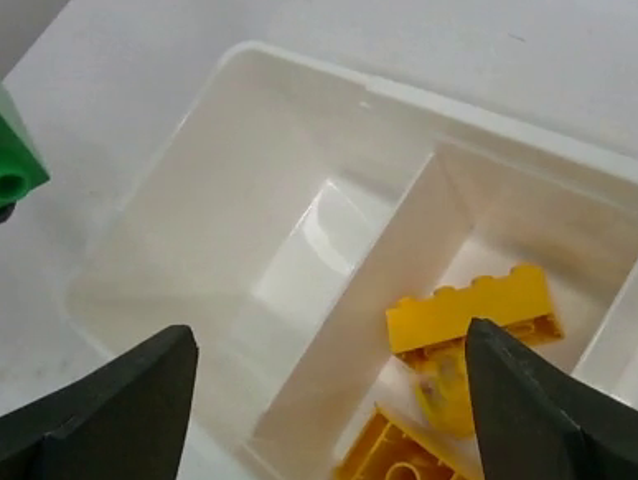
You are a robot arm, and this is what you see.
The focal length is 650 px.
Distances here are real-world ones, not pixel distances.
Operator: how far apart the spot at pixel 208,144 and the spot at pixel 114,350
Robot: 99 mm
Operator: Compute the norm of the vector from the spot at pixel 243,294 to the spot at pixel 175,396.
Robot: 206 mm
Operator: How much extra distance from the camera does the spot at pixel 281,81 have compared with the spot at pixel 175,396?
Robot: 157 mm
Operator: Tell which is farther away: the spot at pixel 259,353 or the spot at pixel 498,144.
Robot: the spot at pixel 259,353
Operator: What distance is the spot at pixel 114,350 from the camera at?
Robot: 254 mm
Operator: What's the distance to the spot at pixel 243,294 from the camera position?
Robot: 340 mm
Operator: How far into the scene is the spot at pixel 208,144, counting from the camera?
Robot: 294 mm
